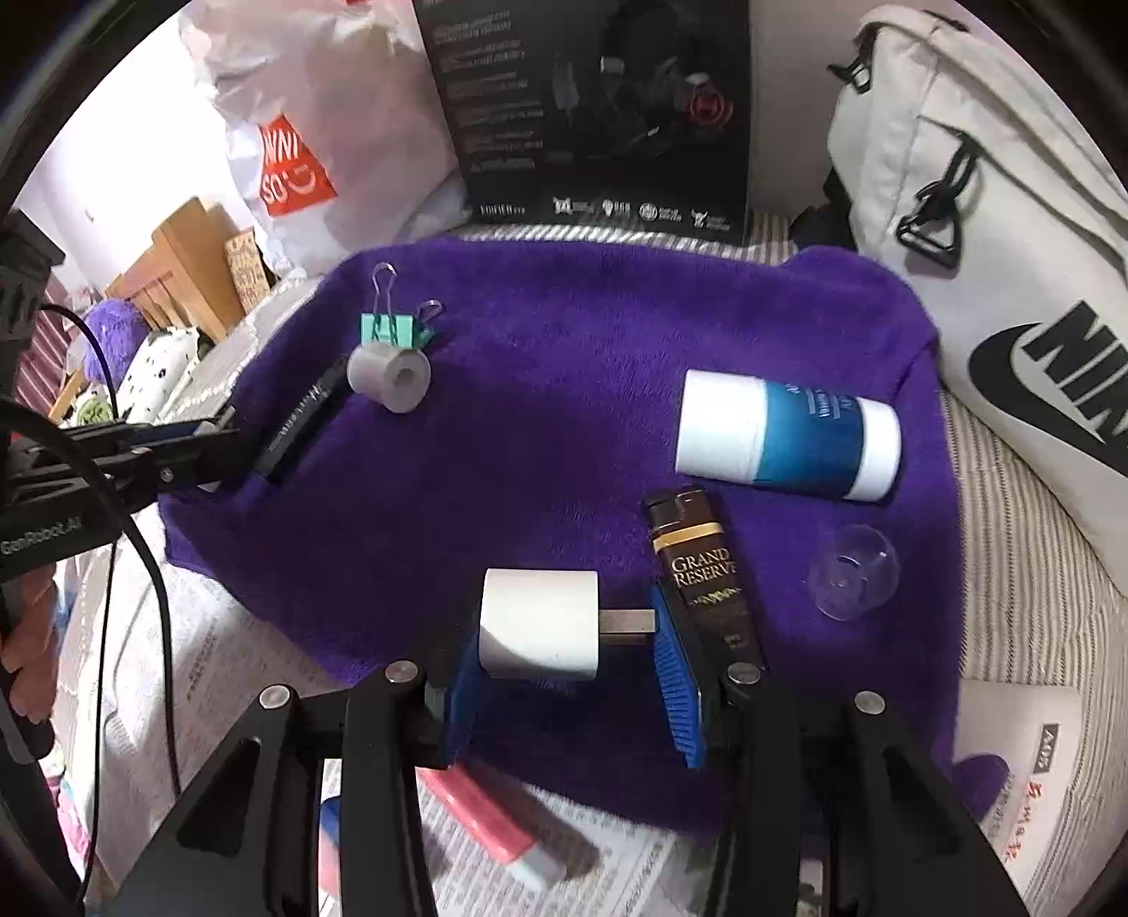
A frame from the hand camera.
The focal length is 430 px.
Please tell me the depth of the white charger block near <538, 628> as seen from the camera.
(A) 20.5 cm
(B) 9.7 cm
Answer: B
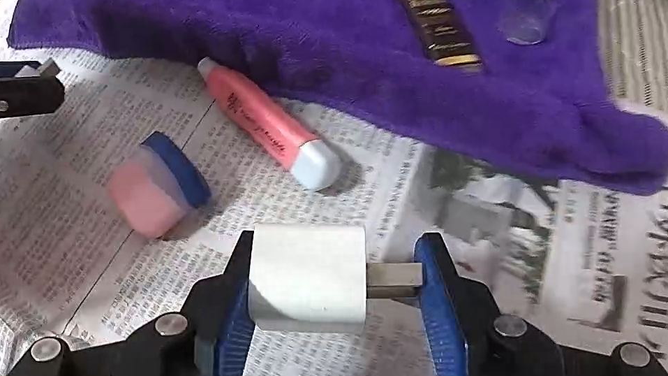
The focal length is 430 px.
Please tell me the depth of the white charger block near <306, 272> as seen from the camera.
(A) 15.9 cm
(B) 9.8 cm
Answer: B
